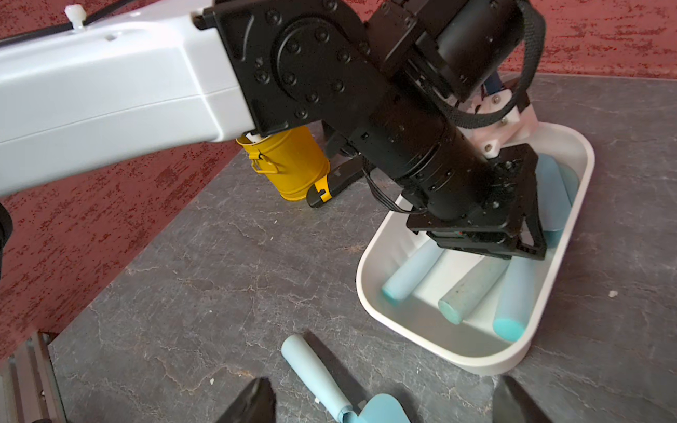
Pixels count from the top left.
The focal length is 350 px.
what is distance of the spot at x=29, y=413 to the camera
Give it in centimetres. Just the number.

53.9

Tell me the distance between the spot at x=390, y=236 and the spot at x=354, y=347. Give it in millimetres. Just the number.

113

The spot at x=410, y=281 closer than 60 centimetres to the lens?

yes

